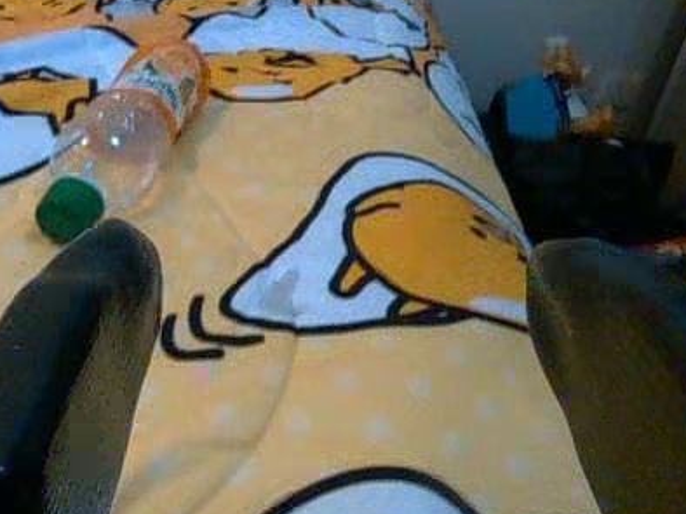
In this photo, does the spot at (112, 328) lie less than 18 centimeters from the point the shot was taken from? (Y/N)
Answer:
Y.
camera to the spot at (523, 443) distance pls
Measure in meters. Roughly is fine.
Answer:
~0.29 meters.
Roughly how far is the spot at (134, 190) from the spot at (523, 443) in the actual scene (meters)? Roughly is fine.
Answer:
~0.22 meters.
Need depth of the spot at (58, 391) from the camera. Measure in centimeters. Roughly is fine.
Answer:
~6 centimeters.
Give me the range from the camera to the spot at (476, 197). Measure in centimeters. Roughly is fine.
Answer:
~42 centimeters.
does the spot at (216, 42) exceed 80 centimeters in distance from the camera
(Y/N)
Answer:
N.
